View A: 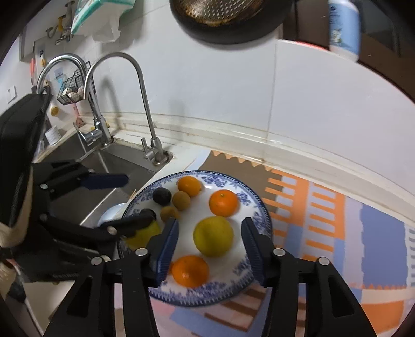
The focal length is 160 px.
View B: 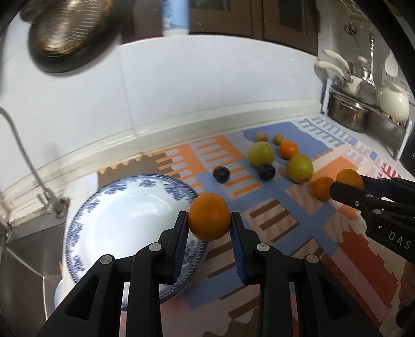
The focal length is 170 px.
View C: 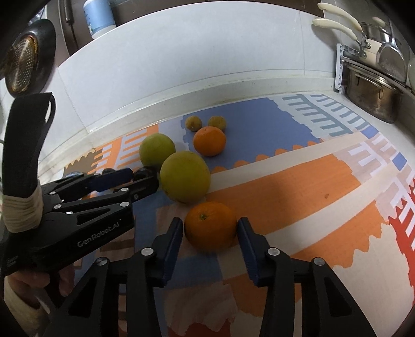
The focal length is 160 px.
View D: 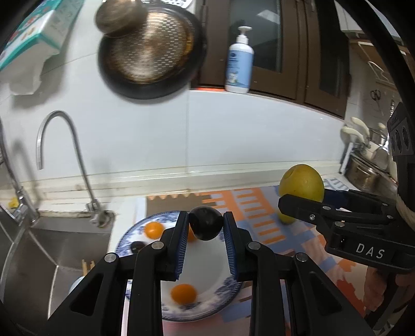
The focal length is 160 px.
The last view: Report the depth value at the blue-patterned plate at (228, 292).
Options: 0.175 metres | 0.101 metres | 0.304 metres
0.175 metres
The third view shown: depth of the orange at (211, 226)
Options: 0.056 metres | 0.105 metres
0.105 metres
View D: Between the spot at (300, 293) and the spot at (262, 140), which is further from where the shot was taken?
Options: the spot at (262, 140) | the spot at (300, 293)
the spot at (262, 140)
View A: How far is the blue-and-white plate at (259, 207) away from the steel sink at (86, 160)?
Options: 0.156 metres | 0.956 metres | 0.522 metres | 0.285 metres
0.522 metres
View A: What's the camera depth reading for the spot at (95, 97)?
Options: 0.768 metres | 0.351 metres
0.351 metres
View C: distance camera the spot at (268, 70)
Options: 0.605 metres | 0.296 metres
0.296 metres
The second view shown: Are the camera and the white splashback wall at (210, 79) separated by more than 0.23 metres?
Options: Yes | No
Yes
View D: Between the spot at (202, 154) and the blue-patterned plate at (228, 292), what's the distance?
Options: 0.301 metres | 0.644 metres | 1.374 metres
0.301 metres
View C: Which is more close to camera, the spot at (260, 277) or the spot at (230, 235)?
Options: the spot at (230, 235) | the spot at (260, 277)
the spot at (260, 277)
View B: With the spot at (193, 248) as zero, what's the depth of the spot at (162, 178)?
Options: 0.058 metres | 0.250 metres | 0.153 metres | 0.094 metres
0.094 metres
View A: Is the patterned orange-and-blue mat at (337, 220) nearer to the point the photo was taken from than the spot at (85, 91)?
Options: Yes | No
No
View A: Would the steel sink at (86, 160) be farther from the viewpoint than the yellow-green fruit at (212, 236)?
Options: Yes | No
Yes
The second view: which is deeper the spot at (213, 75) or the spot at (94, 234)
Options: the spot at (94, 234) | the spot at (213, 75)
the spot at (213, 75)
